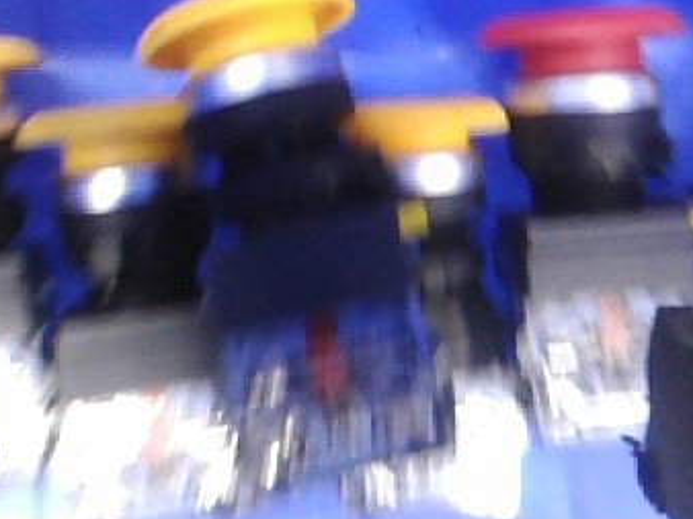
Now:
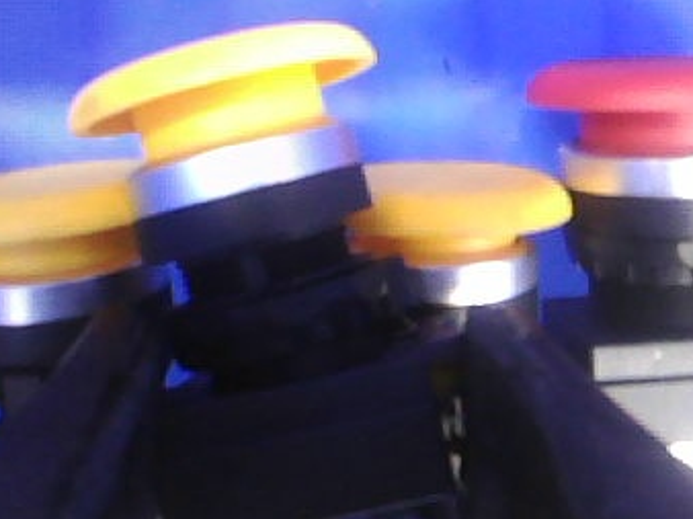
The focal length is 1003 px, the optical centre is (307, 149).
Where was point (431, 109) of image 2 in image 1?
[407, 63]
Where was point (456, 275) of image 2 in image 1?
[422, 168]
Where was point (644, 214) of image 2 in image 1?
[563, 126]
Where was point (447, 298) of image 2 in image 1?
[416, 184]
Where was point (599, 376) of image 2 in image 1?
[531, 246]
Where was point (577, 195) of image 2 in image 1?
[514, 116]
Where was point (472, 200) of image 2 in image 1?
[432, 110]
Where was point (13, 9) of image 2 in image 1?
out of view
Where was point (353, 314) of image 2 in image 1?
[344, 175]
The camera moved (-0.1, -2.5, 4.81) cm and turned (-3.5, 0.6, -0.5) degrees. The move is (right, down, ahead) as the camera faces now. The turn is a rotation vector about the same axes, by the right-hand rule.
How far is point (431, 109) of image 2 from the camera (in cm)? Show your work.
Same point in image 1: (407, 63)
Lens distortion: small
Without the rotation = (407, 63) rotated by (3.5, -0.6, 0.5) degrees = (398, 2)
Shift in y = 2 − 109 = -107 px
Pixels from centre = 2 − 149 = -147 px
Depth = (focal length × move down − pixels from centre × move ahead) / shift = (1003 × (-2.5) − (-147) × 4.81) / (-107) = (-2507.5 − (-707.07)) / (-107) = -1800.43 / (-107) = 16.8 cm
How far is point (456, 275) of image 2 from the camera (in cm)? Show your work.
Same point in image 1: (422, 168)
Lens distortion: small
Without the rotation = (422, 168) rotated by (3.5, -0.6, 0.5) degrees = (412, 108)
Shift in y = 108 − 275 = -167 px
Pixels from centre = 108 − 149 = -41 px
Depth = (focal length × move down − pixels from centre × move ahead) / shift = (1003 × (-2.5) − (-41) × 4.81) / (-167) = (-2507.5 − (-197.21)) / (-167) = -2310.29 / (-167) = 13.8 cm
